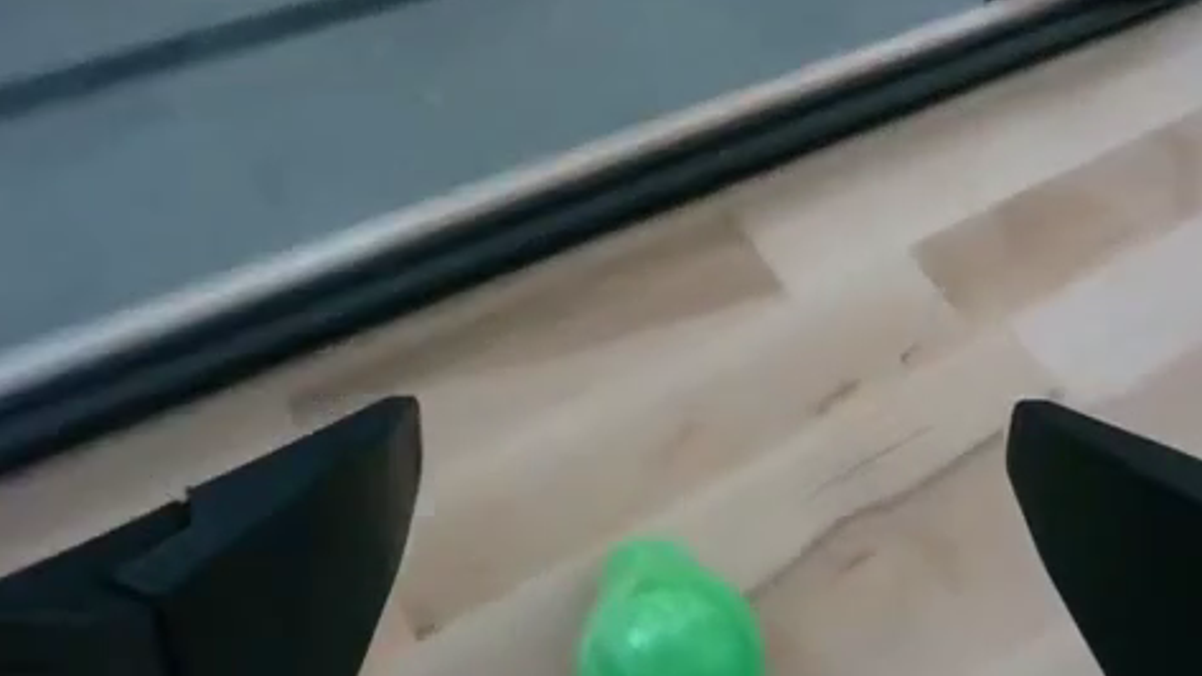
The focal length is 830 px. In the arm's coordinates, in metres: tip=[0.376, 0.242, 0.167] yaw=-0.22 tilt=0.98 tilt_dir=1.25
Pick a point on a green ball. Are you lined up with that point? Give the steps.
Green ball: at (669, 659)
Going straight down, the gripper lands at: (614, 643)
Error right in the image ≈ 0.013 m
Error up in the image ≈ -0.004 m
Image right, in the arm's axes = (cos(yaw), sin(yaw)) = (cos(-0.22), sin(-0.22)) = (0.976, -0.218)
Image up, in the arm's axes = (-sin(yaw), cos(yaw)) = (0.218, 0.976)
Move = error right × image right + error up × image up = 0.013 × (0.976, -0.218) + (-0.004) × (0.218, 0.976) = (0.012, -0.007) m
Target = tip + move = (0.376, 0.242) + (0.012, -0.007) = (0.388, 0.235) m
Distance to move = √(0.012² + (-0.007)²) = 0.014 m
Lined up (within 0.02 m)? 0.014 < 0.02, so yes
